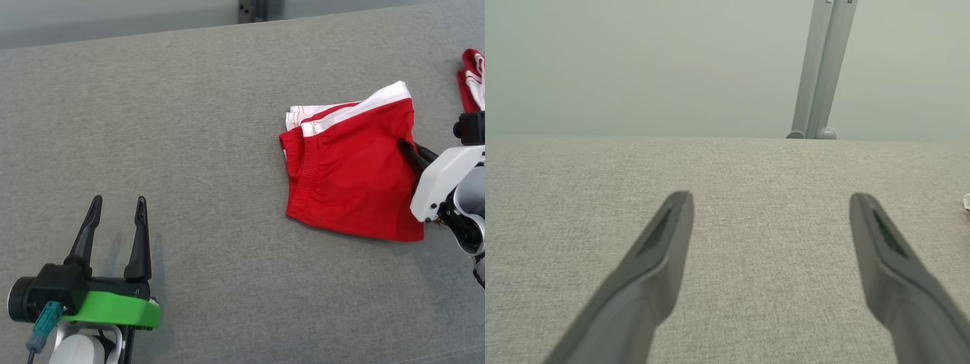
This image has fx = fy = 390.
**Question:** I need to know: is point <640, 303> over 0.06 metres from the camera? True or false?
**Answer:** True

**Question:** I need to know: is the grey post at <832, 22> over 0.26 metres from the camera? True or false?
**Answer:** True

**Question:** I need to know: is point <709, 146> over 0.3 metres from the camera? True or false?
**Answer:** True

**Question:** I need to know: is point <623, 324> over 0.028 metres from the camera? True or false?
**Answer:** True

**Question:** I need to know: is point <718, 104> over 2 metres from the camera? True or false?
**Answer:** False

